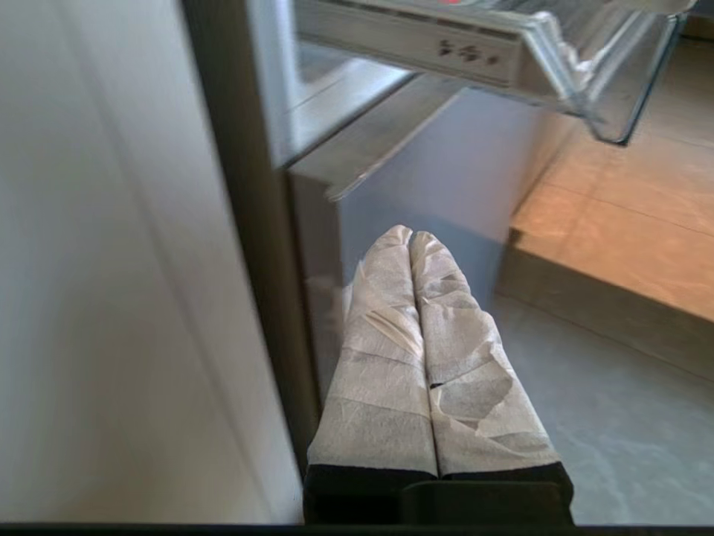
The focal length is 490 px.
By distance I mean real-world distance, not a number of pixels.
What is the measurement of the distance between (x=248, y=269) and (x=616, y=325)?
3.697ft

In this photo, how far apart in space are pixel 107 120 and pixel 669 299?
1451 mm

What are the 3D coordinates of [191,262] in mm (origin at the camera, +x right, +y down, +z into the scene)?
(-121, -4, 355)

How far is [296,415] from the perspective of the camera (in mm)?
623

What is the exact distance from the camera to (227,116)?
34.8 cm

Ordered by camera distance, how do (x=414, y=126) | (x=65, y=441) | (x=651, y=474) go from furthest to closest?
(x=651, y=474)
(x=414, y=126)
(x=65, y=441)

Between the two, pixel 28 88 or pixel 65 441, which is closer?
pixel 28 88

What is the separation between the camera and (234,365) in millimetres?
458

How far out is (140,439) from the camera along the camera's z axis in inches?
14.94

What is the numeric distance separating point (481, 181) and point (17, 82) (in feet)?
1.891

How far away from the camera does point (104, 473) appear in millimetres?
355

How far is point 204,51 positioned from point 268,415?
1.306 feet

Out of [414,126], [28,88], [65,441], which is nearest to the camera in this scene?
[28,88]

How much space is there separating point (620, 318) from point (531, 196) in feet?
1.744

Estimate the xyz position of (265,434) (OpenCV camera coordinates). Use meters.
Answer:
(-0.109, 0.198, 0.575)

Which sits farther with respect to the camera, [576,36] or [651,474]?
[651,474]

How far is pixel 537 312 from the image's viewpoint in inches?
50.55

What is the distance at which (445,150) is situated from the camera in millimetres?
502

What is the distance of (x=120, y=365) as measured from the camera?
0.331 m

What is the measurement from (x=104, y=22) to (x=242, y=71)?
97 mm

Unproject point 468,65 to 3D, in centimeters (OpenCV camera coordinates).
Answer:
(7.4, -13.5, 32.1)

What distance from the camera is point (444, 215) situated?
593 mm
